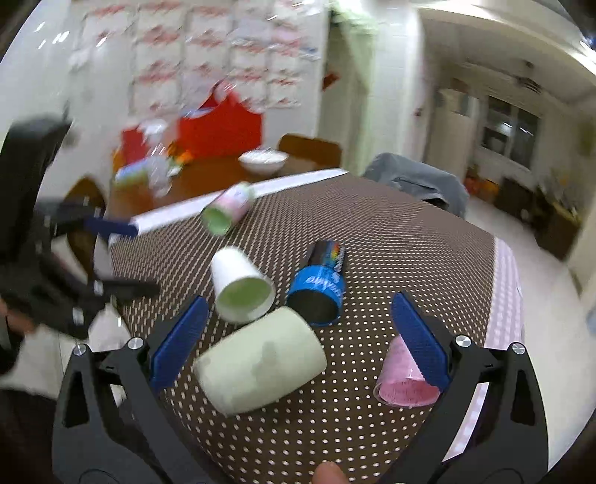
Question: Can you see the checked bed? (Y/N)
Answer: N

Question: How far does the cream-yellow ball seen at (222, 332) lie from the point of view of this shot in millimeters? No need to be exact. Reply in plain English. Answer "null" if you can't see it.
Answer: null

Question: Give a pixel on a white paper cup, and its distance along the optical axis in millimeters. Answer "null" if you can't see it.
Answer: (238, 287), 246 millimeters

